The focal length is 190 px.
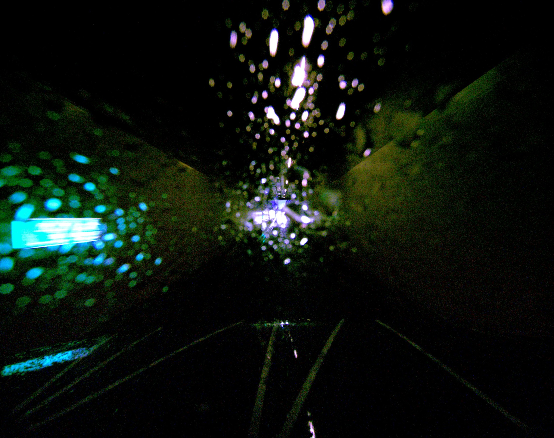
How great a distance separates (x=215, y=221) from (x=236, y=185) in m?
4.28

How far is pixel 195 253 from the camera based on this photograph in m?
5.84

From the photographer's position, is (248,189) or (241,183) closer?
(241,183)

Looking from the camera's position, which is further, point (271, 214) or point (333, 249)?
point (271, 214)

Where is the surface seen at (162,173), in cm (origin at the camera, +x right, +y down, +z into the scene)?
(-259, -108, 437)

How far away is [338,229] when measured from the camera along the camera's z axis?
25.2 ft

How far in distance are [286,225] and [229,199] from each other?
61.8 feet

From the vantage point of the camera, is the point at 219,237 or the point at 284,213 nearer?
the point at 219,237

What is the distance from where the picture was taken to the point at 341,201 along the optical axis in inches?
286

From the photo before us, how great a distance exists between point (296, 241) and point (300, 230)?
7.88 metres

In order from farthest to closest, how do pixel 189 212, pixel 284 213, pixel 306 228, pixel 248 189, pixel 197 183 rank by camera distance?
1. pixel 284 213
2. pixel 306 228
3. pixel 248 189
4. pixel 197 183
5. pixel 189 212

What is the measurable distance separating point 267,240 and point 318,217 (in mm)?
4062

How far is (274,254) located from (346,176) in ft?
15.3

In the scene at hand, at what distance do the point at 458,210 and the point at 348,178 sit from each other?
437cm

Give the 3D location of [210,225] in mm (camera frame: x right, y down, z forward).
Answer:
(-2468, 149, 7071)

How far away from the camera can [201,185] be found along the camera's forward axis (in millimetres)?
6286

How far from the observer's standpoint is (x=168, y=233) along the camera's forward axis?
14.8 feet

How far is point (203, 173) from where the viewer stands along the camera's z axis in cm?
642

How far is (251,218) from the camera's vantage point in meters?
16.1

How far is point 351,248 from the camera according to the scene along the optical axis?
6.20 meters

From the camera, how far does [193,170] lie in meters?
5.76

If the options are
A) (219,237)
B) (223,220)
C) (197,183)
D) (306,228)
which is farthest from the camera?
(306,228)

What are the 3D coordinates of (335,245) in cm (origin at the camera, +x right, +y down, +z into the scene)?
(238, 102, 805)
